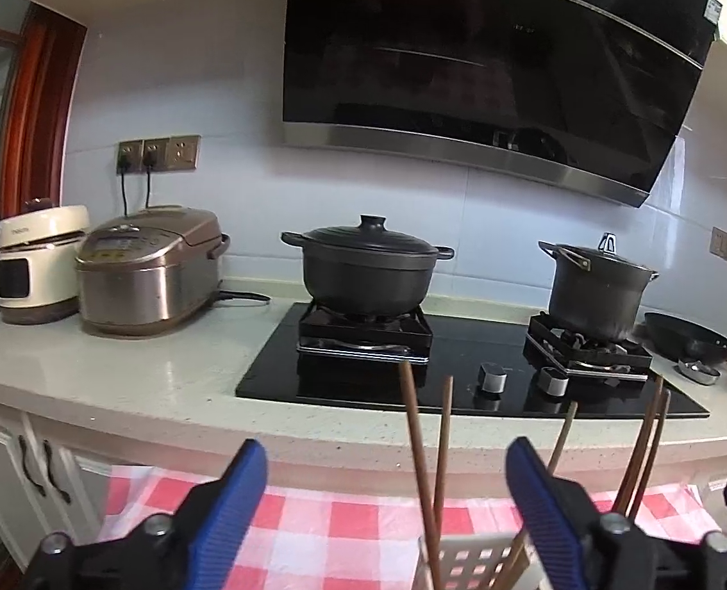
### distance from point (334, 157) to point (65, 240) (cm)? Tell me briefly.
approx 65.1 cm

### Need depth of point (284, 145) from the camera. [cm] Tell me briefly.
Maybe 91.4 cm.

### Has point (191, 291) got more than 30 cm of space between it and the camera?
yes

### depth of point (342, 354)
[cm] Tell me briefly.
Around 61.7 cm.

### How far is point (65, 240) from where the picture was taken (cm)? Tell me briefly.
Somewhere near 66.8 cm.

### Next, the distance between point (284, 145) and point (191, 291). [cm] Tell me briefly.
Somewhere around 43.6 cm.

